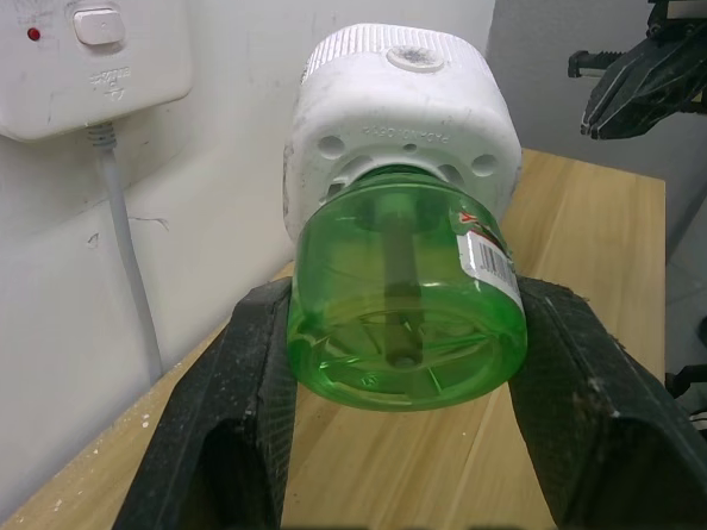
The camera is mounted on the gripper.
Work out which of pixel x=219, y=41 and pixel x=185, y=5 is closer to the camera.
pixel x=185, y=5

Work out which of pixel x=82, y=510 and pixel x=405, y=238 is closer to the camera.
pixel x=405, y=238

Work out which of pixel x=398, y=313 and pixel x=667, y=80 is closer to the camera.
pixel x=398, y=313

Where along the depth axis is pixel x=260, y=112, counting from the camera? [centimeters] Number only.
32.6

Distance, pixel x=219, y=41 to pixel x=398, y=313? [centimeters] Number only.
25.7

